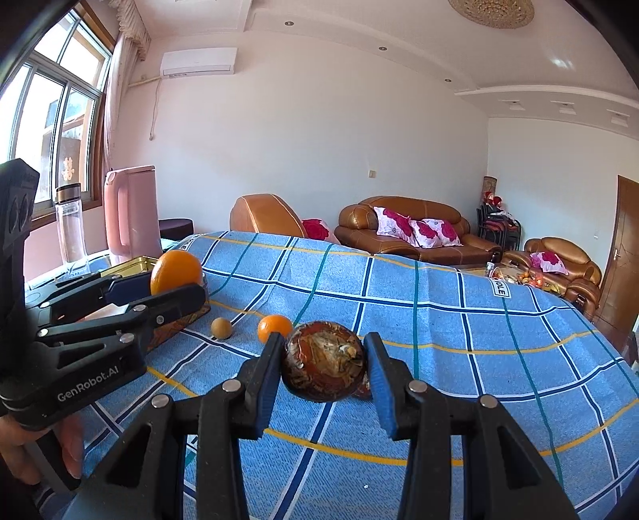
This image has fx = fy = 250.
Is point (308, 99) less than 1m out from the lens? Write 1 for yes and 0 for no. 0
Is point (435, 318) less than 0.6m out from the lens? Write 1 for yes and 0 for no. 1
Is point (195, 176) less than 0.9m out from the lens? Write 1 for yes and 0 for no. 0
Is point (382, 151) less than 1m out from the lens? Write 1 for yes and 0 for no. 0
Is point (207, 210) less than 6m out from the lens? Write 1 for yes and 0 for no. 1
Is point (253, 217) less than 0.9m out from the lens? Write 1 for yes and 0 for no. 0
